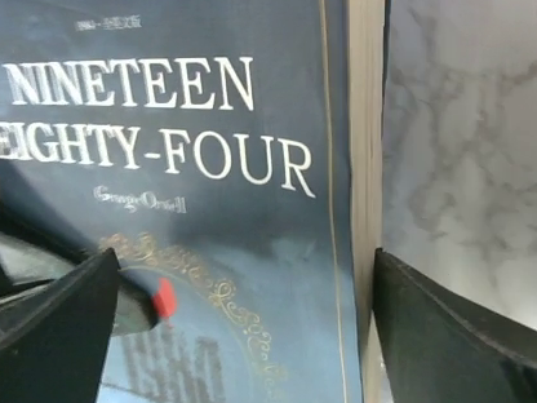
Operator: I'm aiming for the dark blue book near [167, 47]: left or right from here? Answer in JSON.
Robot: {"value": "left"}
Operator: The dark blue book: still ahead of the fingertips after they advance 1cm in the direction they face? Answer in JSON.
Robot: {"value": true}
